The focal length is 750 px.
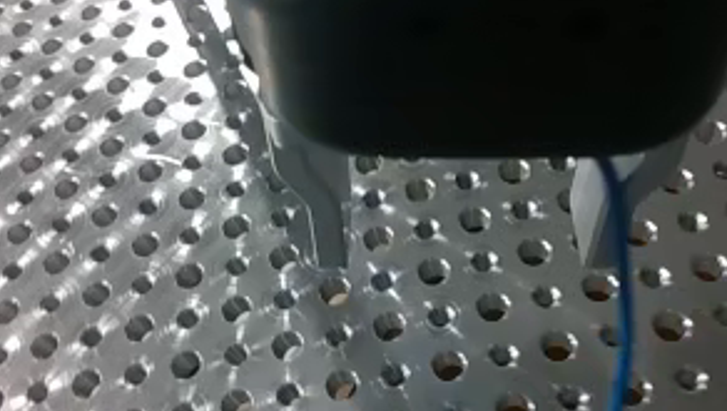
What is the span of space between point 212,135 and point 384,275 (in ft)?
0.267

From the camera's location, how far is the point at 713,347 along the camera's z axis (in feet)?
0.599

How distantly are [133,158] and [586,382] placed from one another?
0.161m

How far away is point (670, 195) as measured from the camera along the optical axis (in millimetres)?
207

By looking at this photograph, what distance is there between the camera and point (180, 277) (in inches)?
8.95

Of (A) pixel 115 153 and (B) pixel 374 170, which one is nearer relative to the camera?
(B) pixel 374 170

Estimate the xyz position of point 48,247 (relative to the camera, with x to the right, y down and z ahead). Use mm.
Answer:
(-99, 13, 244)

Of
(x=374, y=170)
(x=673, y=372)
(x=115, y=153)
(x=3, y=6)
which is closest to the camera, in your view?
(x=673, y=372)

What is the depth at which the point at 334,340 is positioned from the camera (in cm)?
20.5

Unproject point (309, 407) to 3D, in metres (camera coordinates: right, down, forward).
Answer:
(-0.014, 0.052, 0.197)

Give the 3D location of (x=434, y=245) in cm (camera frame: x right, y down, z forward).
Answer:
(2.0, 1.1, 21.5)

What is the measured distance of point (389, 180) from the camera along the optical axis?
0.751 ft

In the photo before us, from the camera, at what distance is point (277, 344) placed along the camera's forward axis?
0.209m

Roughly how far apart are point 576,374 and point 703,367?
1.20 inches

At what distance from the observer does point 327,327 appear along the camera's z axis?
8.19 inches

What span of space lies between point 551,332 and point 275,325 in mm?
76

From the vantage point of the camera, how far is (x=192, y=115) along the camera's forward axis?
0.262 metres

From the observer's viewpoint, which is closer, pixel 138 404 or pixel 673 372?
pixel 673 372

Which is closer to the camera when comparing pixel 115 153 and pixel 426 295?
pixel 426 295

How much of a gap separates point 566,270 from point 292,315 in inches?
3.02

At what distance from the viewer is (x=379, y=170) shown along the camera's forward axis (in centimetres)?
23.1

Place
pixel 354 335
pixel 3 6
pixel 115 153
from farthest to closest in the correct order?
1. pixel 3 6
2. pixel 115 153
3. pixel 354 335

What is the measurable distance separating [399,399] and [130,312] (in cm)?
8.5
